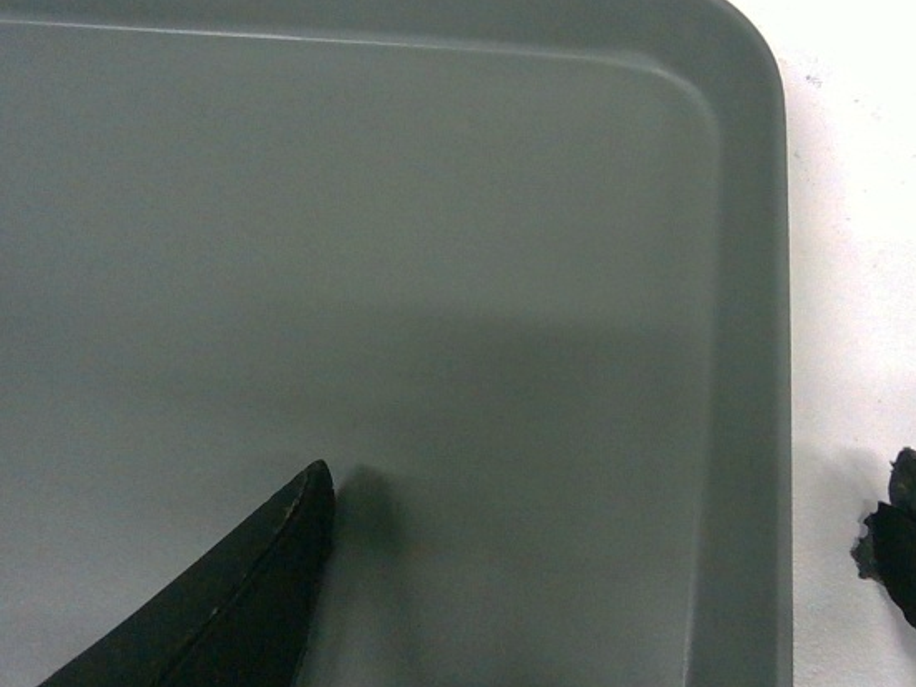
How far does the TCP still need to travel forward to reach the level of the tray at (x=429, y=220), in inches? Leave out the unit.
1.6
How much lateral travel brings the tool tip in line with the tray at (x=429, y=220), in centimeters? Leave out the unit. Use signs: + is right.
-3.1
